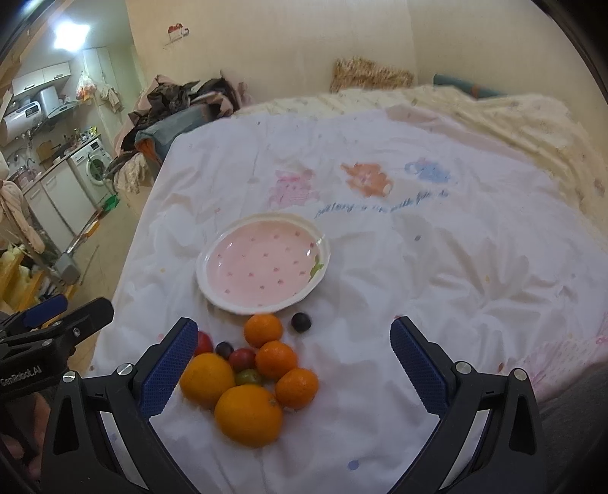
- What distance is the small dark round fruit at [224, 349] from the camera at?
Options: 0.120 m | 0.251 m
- 0.251 m
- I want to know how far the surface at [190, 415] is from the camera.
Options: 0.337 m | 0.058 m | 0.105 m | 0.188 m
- 0.188 m
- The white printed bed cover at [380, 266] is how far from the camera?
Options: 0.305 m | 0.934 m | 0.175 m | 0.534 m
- 0.305 m
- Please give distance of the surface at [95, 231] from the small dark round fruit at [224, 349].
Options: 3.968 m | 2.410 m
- 2.410 m
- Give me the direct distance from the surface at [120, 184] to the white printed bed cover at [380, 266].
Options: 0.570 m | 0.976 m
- 0.976 m
